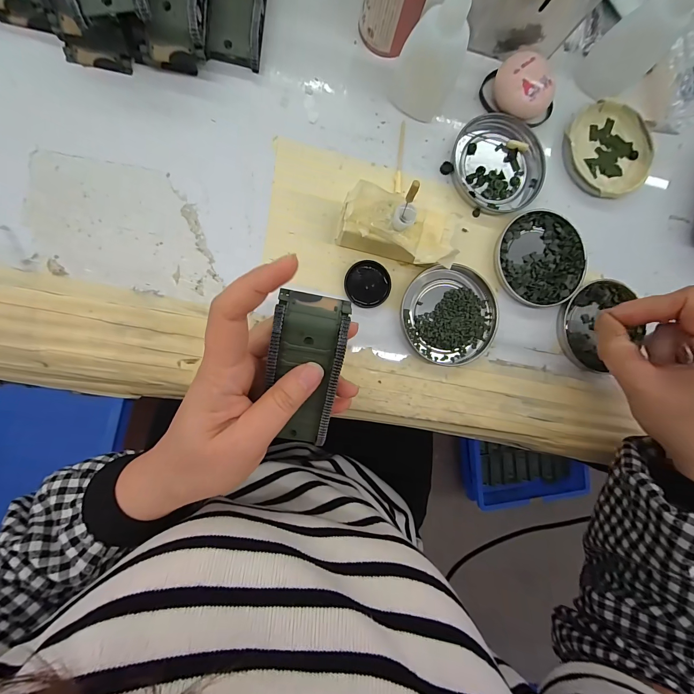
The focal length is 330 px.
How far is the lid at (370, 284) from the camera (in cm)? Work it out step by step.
Edge pixels: (367, 259), (367, 308)
Physical size ≈ 3.8 cm
Size in the image = 308 − 259 = 49 px
Depth = focal length × physical size / size in the image = 330 × 3.8 / 49 = 25.6 cm
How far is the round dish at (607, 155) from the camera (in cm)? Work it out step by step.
Edge pixels: (607, 100), (607, 198)
Physical size ≈ 8.5 cm
Size in the image = 198 − 100 = 98 px
Depth = focal length × physical size / size in the image = 330 × 8.5 / 98 = 28.6 cm
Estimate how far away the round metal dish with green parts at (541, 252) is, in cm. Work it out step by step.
Edge pixels: (541, 209), (541, 307)
Physical size ≈ 8.2 cm
Size in the image = 307 − 209 = 98 px
Depth = focal length × physical size / size in the image = 330 × 8.2 / 98 = 27.6 cm
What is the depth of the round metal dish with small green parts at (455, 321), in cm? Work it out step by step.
Edge pixels: (453, 264), (453, 365)
Physical size ≈ 8.2 cm
Size in the image = 365 − 264 = 101 px
Depth = focal length × physical size / size in the image = 330 × 8.2 / 101 = 26.8 cm
